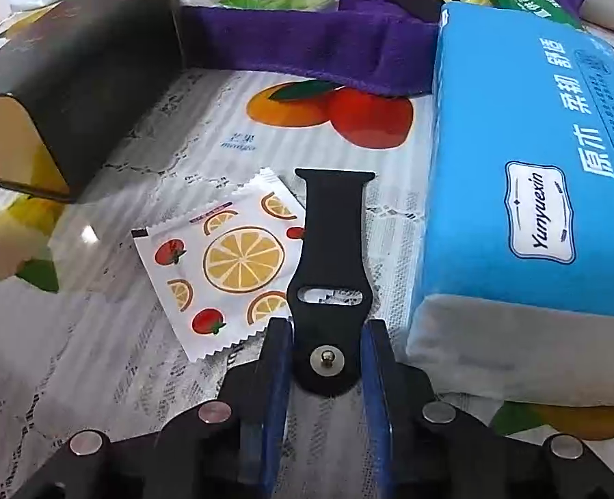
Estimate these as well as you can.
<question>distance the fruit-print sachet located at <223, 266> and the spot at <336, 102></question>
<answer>10.9 cm</answer>
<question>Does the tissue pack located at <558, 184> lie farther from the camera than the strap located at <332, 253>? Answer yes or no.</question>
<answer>no</answer>
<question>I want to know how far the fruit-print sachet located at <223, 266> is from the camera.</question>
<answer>14.8 cm</answer>
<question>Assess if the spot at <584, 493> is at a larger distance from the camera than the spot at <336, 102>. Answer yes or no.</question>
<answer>no</answer>
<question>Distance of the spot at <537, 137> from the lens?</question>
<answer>9.6 cm</answer>
